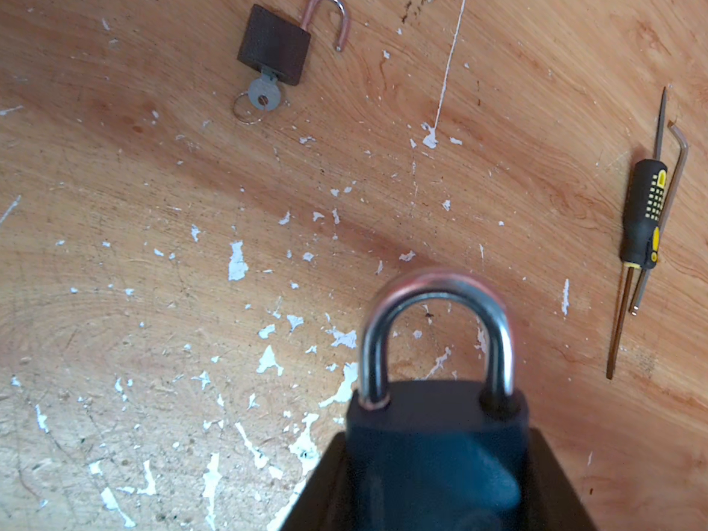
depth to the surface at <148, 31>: 214 millimeters
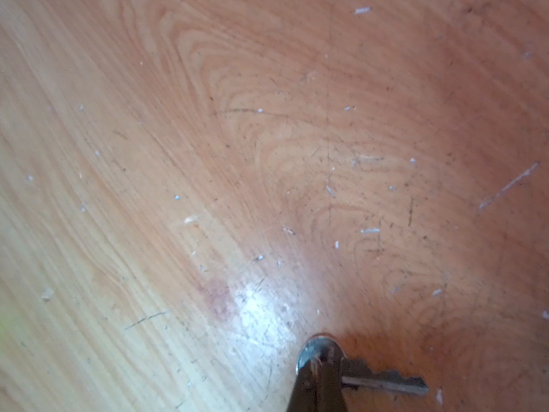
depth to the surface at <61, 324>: 140 millimeters
